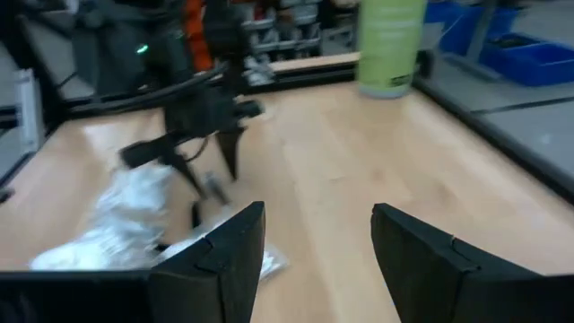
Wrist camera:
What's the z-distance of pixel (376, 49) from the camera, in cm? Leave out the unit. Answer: 51.8
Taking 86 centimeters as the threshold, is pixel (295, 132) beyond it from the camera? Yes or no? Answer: No.
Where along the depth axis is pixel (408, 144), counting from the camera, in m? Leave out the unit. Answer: 0.441
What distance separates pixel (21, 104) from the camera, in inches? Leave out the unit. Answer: 20.0
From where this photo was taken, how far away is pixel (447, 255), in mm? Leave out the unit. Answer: 65
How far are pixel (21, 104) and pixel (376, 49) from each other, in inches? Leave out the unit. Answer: 25.0
